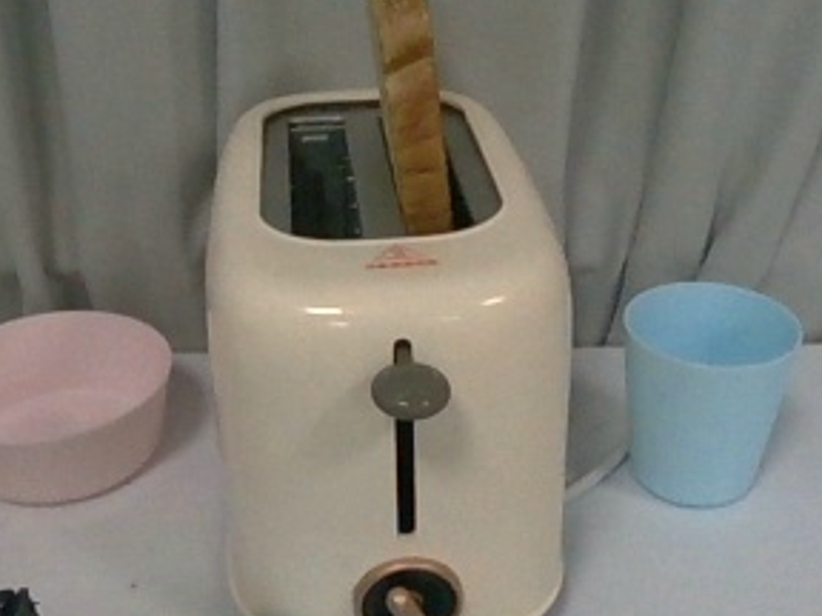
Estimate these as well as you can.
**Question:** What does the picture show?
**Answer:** A cream toaster with a slice of bread in its right slot stands on a pale surface between a pink bowl and a light blue cup, with a grey curtain behind.

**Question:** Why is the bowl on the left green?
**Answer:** The bowl on the left is pink, not green.

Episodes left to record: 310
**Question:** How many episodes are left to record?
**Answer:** There are 310 episodes left to record.

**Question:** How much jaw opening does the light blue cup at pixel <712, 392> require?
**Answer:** Roughly 6.6 centimeters.

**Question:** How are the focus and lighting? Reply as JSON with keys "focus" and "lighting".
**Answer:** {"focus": "slightly soft", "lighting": "somewhat dim"}

